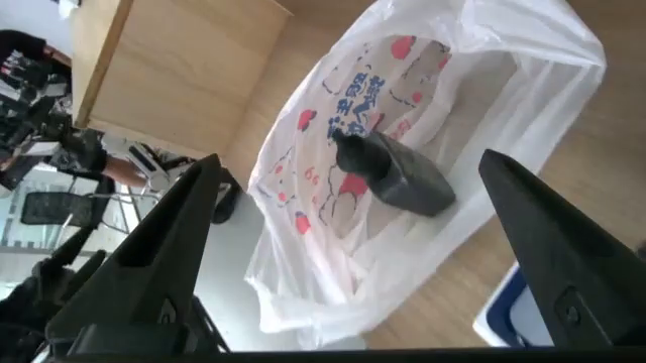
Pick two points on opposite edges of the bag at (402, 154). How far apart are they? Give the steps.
Physical span ≈ 18.8 cm
Edge pixels: (316, 66), (476, 229)
Span in the image = √((476 − 316)² + (229 − 66)²) = 228 px
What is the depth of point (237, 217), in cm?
177.3
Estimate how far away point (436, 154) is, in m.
0.349
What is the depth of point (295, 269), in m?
0.333
